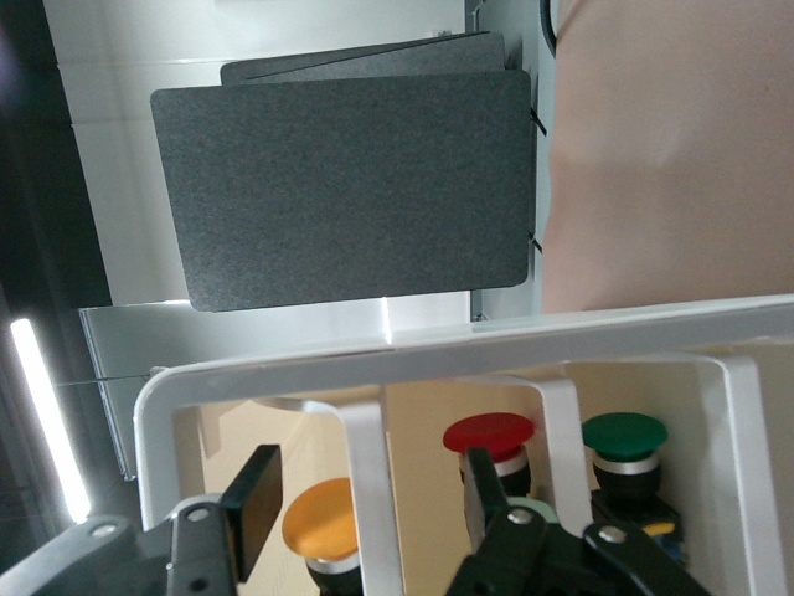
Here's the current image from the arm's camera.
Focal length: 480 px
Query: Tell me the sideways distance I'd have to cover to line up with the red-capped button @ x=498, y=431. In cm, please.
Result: 5.0 centimeters to the right
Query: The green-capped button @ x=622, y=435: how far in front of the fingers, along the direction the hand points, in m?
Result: about 0.059 meters
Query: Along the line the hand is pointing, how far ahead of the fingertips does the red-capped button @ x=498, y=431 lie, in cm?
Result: about 3.4 centimeters
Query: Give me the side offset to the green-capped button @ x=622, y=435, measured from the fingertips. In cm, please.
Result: 11.3 centimeters to the right
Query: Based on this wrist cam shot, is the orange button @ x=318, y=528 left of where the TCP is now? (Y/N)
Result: Y
